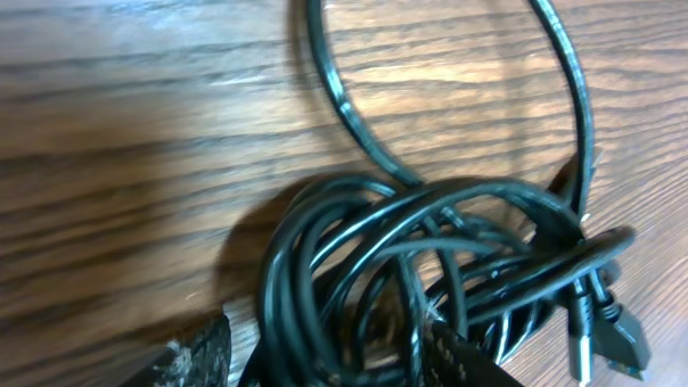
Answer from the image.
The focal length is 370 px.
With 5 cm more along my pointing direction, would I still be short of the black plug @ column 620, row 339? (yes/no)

no

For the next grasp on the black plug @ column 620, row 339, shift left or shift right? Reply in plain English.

Right, that's it.

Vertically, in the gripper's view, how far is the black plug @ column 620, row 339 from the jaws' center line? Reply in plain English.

It's 2.3 cm down.

